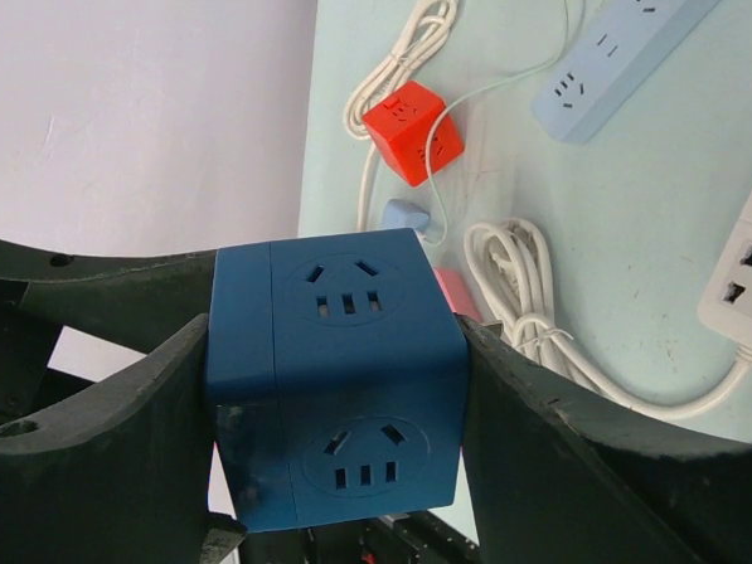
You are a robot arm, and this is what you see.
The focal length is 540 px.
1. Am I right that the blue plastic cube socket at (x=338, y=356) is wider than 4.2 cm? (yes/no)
yes
